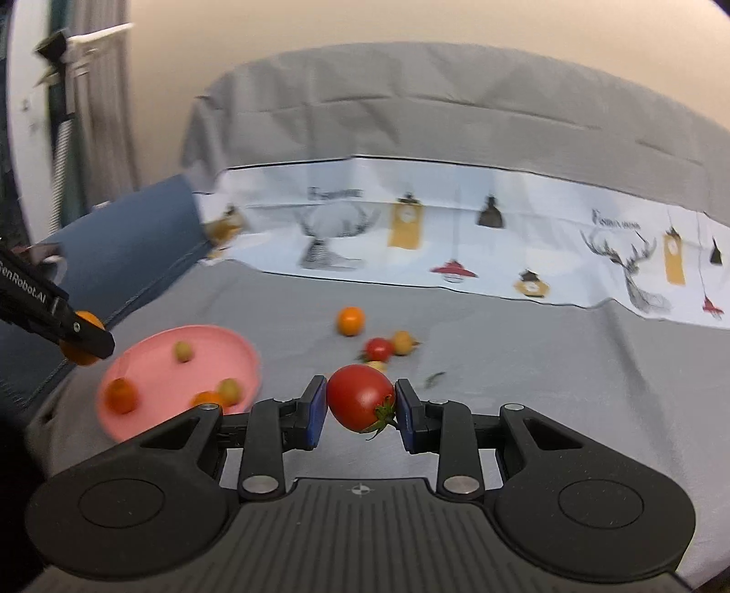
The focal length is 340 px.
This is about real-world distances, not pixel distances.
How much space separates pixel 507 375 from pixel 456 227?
0.364 metres

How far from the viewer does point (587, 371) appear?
1.152ft

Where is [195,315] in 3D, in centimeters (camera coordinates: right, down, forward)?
(-24.7, 1.3, 46.5)

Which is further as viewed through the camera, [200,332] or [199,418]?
[200,332]

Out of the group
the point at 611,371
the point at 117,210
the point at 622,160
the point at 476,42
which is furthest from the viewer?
the point at 476,42

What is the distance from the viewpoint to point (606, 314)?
431 millimetres

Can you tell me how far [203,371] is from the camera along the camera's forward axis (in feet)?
1.204

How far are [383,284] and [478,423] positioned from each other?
45.6cm

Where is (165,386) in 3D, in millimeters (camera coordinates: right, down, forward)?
(-229, 93, 345)

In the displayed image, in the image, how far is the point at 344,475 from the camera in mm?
263

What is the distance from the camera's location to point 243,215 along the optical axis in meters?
0.695

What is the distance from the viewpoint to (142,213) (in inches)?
19.53

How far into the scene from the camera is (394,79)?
0.569 m

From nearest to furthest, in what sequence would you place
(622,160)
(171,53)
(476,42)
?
1. (622,160)
2. (476,42)
3. (171,53)

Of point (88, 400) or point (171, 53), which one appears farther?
point (171, 53)

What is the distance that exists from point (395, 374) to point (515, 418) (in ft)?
0.974

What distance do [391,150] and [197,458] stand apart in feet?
2.133

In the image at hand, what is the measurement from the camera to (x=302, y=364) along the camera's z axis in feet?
1.298

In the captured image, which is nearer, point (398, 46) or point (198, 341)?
point (198, 341)

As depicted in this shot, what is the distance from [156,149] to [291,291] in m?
0.836

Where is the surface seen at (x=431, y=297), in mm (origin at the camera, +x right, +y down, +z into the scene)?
(105, -14, 510)

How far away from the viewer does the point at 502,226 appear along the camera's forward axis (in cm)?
62.2

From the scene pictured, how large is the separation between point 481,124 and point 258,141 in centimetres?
46.1
